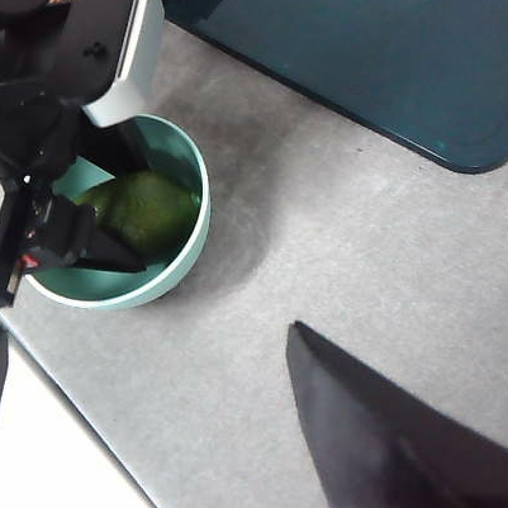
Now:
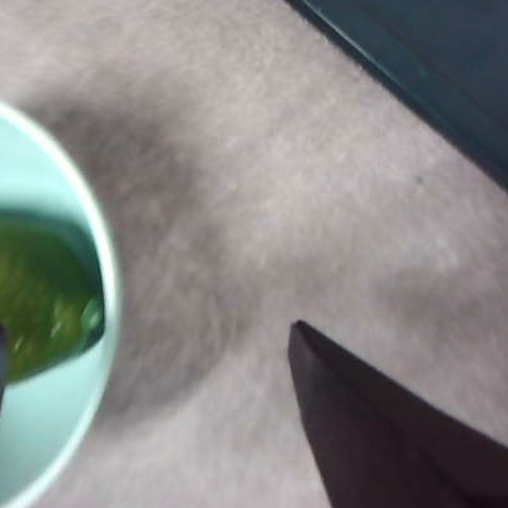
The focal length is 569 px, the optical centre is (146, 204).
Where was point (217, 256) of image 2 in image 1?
[259, 203]
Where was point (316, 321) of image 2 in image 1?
[316, 225]
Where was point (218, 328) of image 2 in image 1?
[263, 239]
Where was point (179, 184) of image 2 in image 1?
[234, 172]
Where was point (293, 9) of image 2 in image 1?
[284, 84]
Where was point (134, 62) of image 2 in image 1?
[205, 120]
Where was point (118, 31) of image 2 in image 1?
[196, 107]
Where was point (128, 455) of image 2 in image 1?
[220, 315]
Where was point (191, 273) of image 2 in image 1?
[246, 213]
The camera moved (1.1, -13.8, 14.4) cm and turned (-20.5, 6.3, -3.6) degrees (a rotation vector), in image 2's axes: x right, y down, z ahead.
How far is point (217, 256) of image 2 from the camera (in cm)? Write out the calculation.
Same point in image 1: (259, 203)
Lens distortion: small
Without the rotation = (259, 203) rotated by (20.5, -6.3, 3.6) degrees = (206, -2)
Disparity in y = -2 - 256 = -258 px
Pixels from centre = -2 - 204 = -206 px
Depth = (focal length × move down - pixels from centre × move ahead) / disparity = (569 × (-13.8) - (-206) × 14.4) / (-258) = (-7852.2 - (-2966.4)) / (-258) = -4885.8 / (-258) = 18.9 cm
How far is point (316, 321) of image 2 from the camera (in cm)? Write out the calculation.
Same point in image 1: (316, 225)
Lens distortion: small
Without the rotation = (316, 225) rotated by (20.5, -6.3, 3.6) degrees = (261, 26)
Disparity in y = 26 - 321 = -295 px
Pixels from centre = 26 - 204 = -178 px
Depth = (focal length × move down - pixels from centre × move ahead) / disparity = (569 × (-13.8) - (-178) × 14.4) / (-295) = (-7852.2 - (-2563.2)) / (-295) = -5289 / (-295) = 17.9 cm
